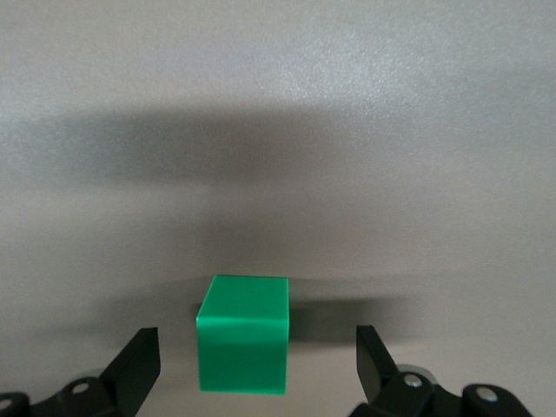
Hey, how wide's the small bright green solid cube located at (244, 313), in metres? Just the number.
0.035
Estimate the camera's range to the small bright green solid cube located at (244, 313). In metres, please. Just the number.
0.132
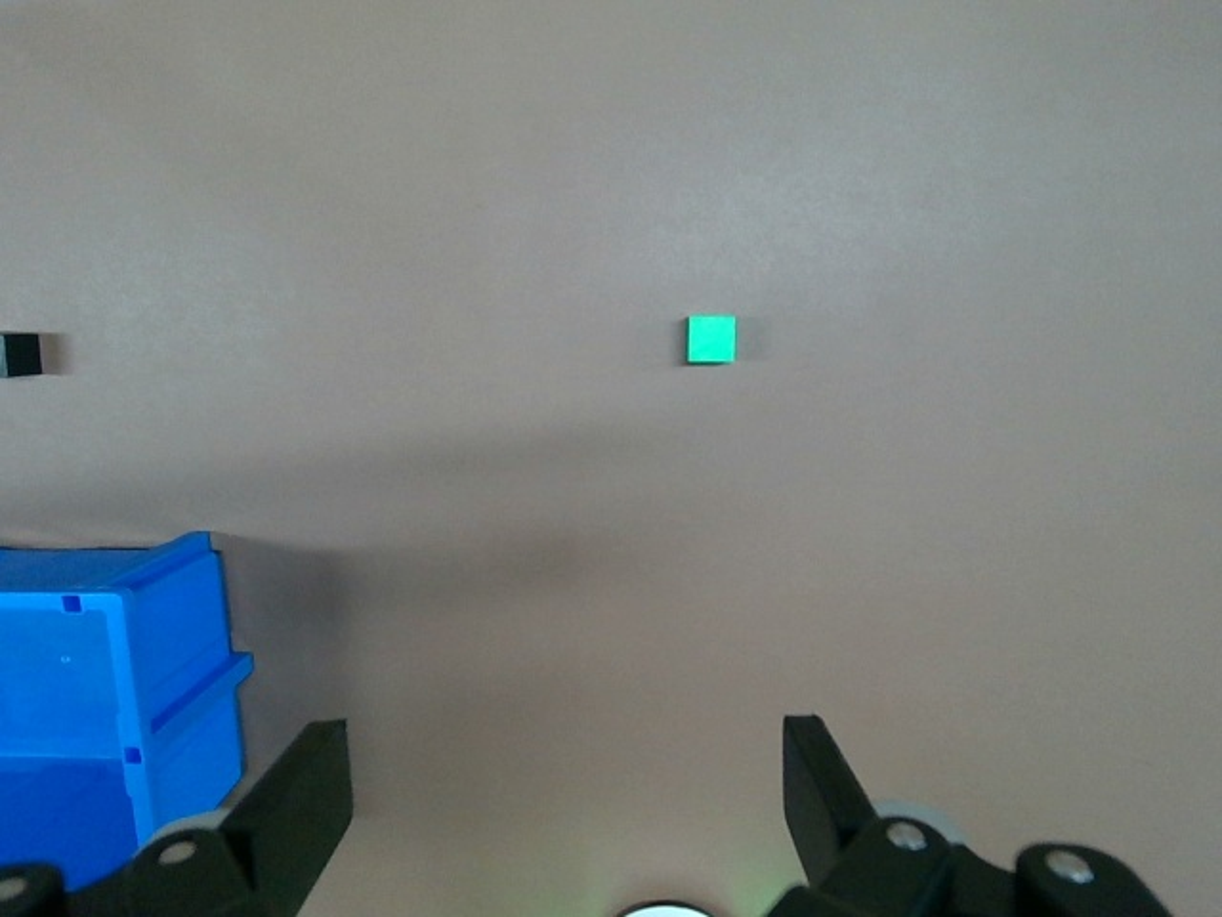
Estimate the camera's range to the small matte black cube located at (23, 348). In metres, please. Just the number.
0.618
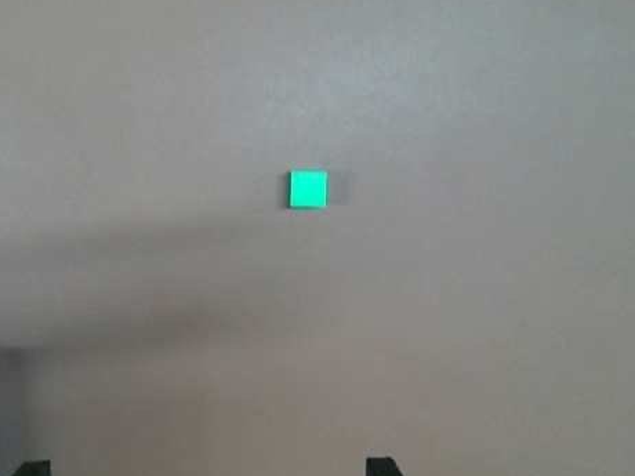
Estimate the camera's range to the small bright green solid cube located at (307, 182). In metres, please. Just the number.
0.527
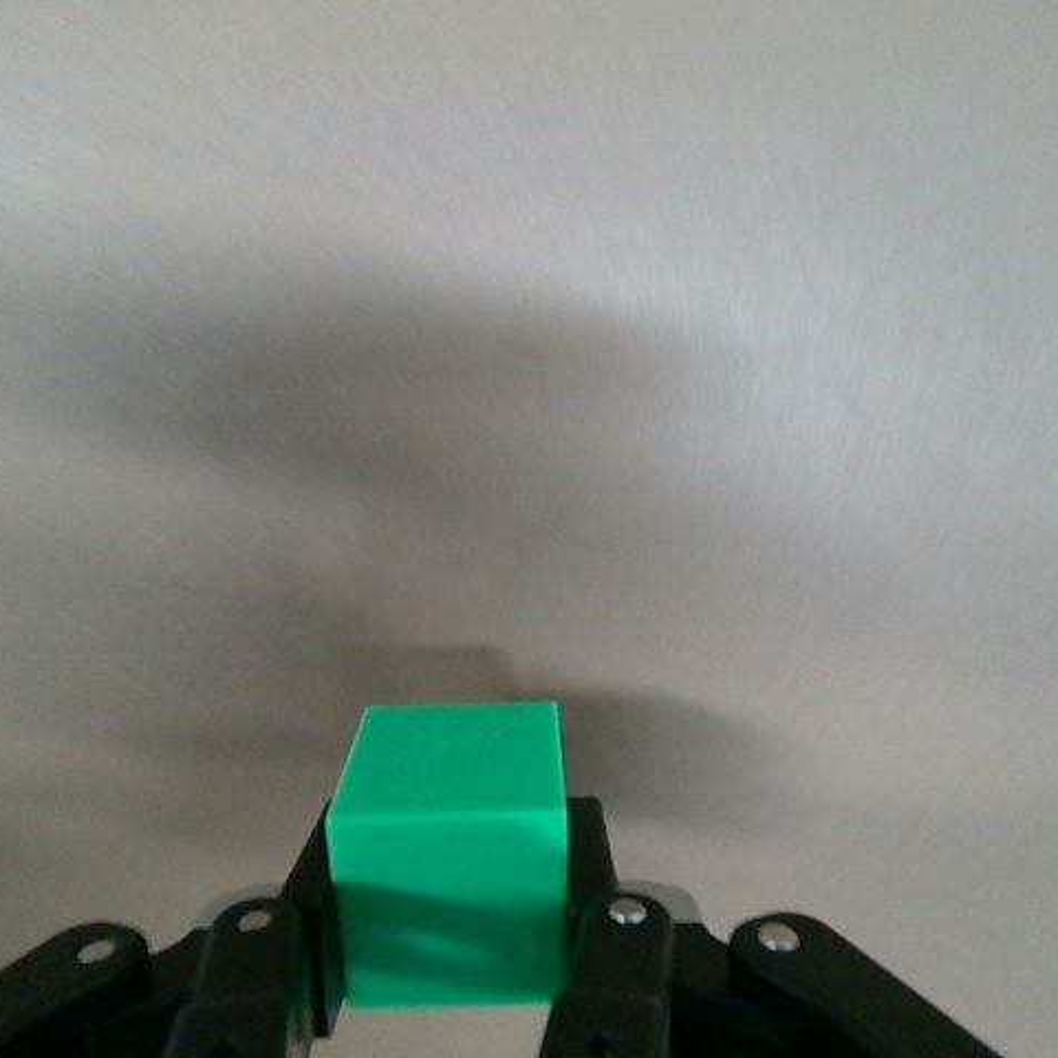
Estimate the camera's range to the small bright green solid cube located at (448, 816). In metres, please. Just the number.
0.125
